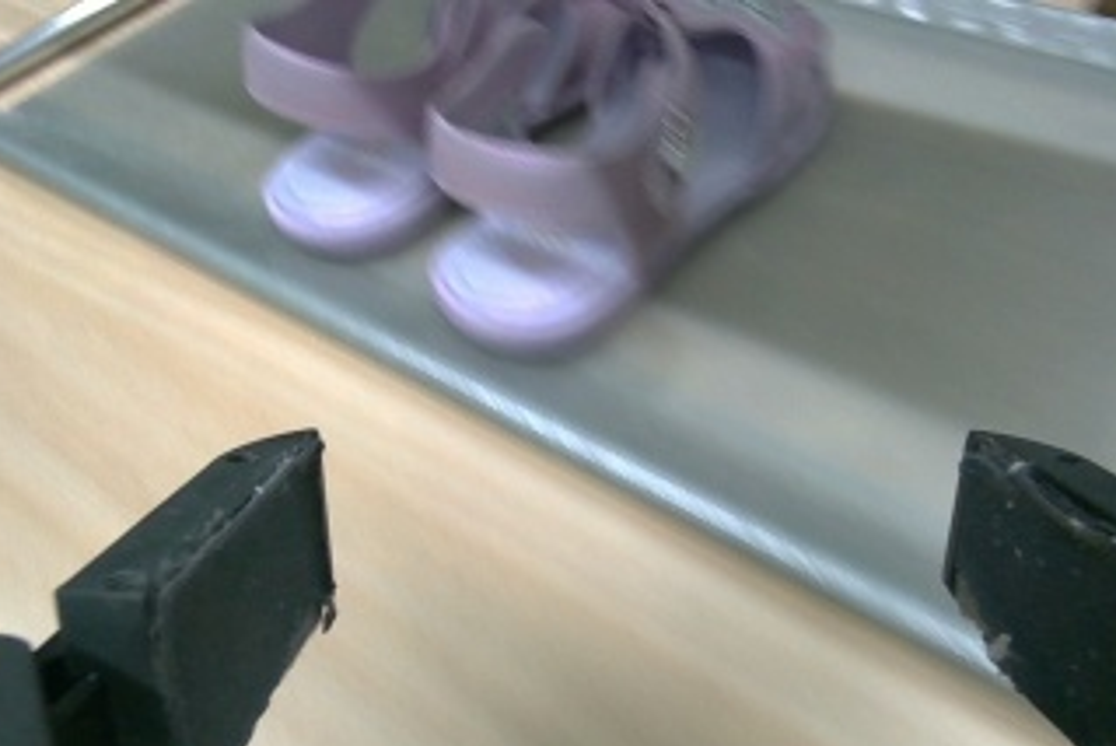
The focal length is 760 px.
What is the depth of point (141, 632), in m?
0.061
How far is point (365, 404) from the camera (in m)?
0.208
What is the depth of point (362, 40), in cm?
30.4
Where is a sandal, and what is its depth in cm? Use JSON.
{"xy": [561, 204], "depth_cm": 17.8}
